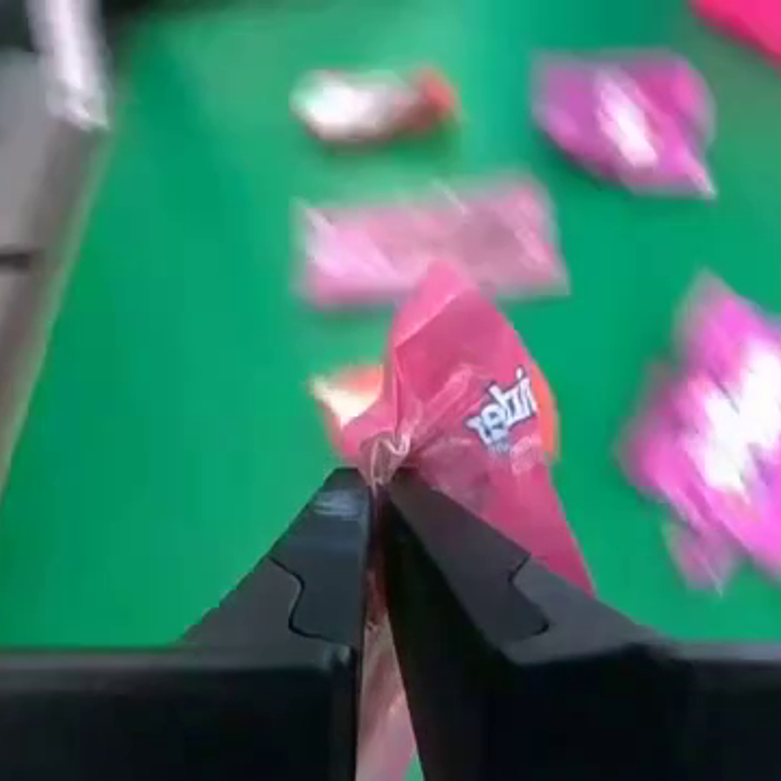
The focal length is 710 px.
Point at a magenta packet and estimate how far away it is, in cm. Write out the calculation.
Location: (623, 107)
Edges: (539, 124), (712, 124)
Span in pixels = 712 − 539 = 173 px
Actual span ≈ 7.8 cm
Distance from the camera = focal length × actual span / span in pixels = 710 × 7.8 / 173 = 32.0 cm
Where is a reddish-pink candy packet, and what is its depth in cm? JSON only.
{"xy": [779, 419], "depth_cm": 23.2}
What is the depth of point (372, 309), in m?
0.313
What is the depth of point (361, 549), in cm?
7.7
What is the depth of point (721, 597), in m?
0.217
